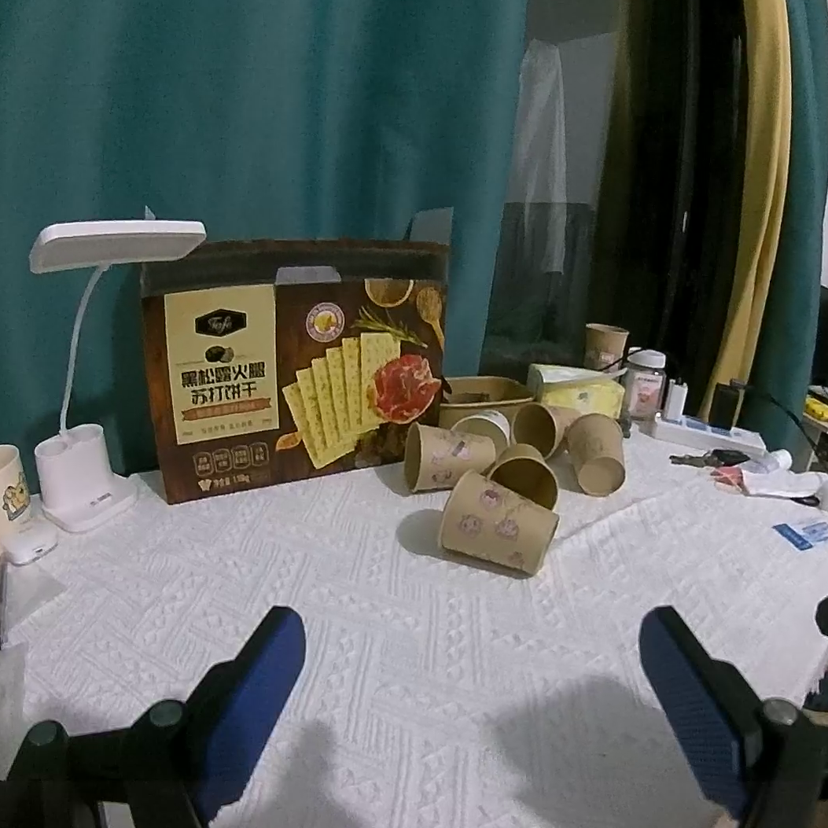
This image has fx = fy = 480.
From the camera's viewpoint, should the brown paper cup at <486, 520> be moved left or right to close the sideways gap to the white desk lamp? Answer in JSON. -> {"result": "left"}
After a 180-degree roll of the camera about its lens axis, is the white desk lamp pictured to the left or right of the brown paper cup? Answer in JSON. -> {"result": "right"}
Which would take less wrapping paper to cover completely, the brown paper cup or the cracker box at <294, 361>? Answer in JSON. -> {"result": "the brown paper cup"}
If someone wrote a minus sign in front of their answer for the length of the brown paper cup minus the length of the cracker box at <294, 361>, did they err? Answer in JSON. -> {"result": "no"}
